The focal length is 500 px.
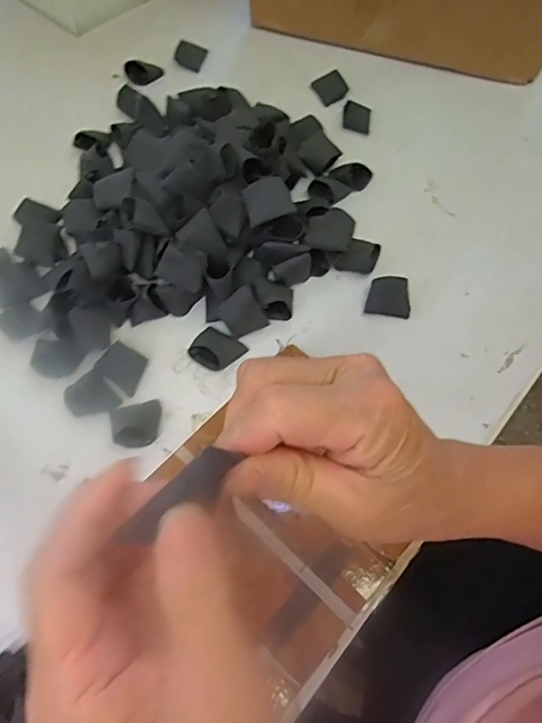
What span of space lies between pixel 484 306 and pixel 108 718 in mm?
457

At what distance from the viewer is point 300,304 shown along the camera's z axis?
0.479 meters

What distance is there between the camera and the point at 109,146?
1.846 ft

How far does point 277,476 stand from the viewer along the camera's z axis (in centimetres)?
18.1

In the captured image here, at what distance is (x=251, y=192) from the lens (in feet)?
1.451

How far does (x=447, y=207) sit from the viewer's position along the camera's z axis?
54.1 centimetres

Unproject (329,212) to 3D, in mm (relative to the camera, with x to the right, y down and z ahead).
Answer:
(57, -145, 488)

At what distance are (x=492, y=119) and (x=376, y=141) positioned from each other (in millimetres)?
146

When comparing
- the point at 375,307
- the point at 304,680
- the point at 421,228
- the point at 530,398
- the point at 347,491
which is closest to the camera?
the point at 347,491

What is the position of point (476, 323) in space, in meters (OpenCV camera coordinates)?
(0.195, -0.036, 0.474)

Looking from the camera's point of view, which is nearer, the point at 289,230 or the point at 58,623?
the point at 58,623

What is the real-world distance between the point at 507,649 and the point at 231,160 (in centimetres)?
45.6

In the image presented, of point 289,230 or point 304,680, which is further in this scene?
point 289,230

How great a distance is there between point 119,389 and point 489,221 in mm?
418

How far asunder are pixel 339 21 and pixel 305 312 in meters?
0.405

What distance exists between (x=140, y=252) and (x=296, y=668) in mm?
353

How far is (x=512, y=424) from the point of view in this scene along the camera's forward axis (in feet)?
4.004

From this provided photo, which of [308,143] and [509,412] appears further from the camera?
[308,143]

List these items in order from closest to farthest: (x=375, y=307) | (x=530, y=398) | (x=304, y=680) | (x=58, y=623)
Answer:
(x=58, y=623) < (x=304, y=680) < (x=375, y=307) < (x=530, y=398)

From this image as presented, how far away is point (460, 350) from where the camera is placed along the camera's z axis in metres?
0.460

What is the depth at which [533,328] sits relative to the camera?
0.470 metres

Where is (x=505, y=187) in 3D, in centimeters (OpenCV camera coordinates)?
(26.5, -19.7, 56.6)

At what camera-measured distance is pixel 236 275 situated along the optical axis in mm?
468
